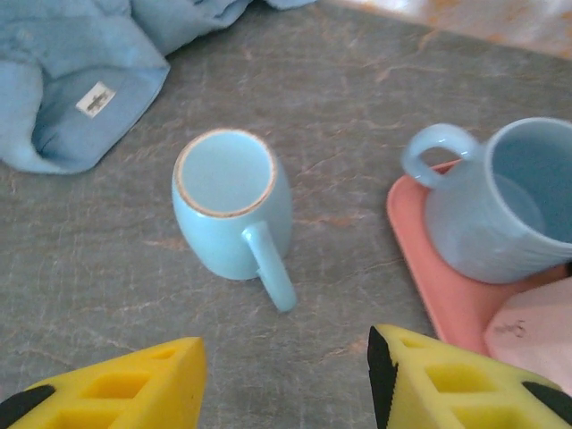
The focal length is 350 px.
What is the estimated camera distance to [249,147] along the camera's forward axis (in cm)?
20.0

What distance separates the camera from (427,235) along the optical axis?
288mm

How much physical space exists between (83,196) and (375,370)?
293 mm

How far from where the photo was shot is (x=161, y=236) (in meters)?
0.288

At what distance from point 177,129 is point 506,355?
1.025ft

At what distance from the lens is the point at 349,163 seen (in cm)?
31.7

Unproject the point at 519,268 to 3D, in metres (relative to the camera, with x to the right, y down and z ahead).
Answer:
(0.162, 0.036, 0.236)

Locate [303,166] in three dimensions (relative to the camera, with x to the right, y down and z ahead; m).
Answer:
(0.019, -0.043, 0.315)

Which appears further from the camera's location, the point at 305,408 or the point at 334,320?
the point at 334,320

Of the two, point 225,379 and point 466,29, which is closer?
point 225,379

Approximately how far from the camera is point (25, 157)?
28.0 cm

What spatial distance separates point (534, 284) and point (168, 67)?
1.186 feet

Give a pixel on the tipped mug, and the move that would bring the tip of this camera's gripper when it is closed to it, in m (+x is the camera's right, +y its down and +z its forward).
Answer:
[234, 201], offset (-0.026, -0.042, 0.096)

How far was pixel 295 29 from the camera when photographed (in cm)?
37.4

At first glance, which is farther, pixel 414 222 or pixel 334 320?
pixel 414 222

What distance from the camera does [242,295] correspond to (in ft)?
0.896

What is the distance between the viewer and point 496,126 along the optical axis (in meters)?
0.335

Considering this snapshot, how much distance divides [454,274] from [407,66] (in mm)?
217
